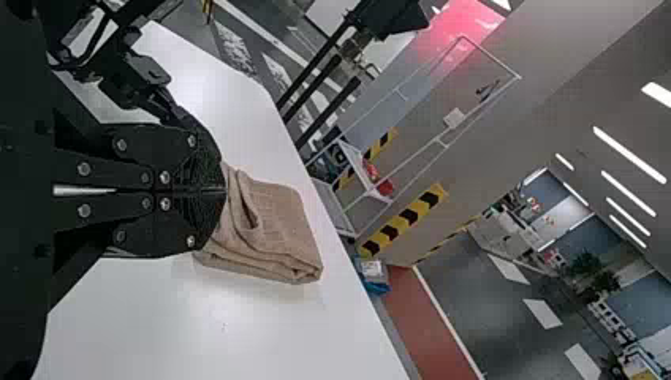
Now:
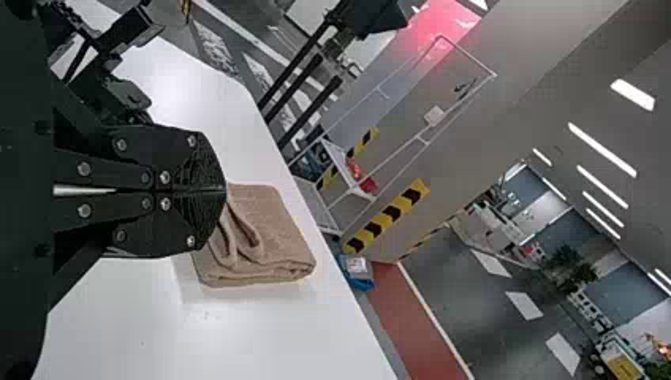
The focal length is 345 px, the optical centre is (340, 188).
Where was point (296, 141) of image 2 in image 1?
[313, 142]
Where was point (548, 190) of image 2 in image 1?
[569, 196]
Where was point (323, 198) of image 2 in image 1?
[339, 200]
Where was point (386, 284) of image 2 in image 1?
[402, 288]
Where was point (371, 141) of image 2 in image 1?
[388, 143]
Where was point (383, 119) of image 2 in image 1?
[402, 121]
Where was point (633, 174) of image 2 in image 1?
[662, 181]
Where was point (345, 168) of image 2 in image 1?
[362, 170]
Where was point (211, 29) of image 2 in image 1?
[231, 29]
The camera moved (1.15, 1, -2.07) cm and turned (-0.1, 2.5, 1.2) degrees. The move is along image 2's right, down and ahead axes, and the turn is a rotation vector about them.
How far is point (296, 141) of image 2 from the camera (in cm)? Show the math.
Same point in image 1: (313, 142)
Lens distortion: small
With the camera's turn undone = (313, 142) rotated by (0.1, -2.5, -1.2) degrees = (297, 142)
Disparity in x = 297 - 296 = 1 px, too small to triangulate
Depth ≈ 324.6 cm
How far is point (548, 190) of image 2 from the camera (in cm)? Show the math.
Same point in image 1: (569, 196)
Lens distortion: small
With the camera's turn undone = (569, 196) rotated by (0.1, -2.5, -1.2) degrees = (548, 191)
Disparity in y = 191 - 190 = 1 px, too small to triangulate
Depth ≈ 1066.6 cm
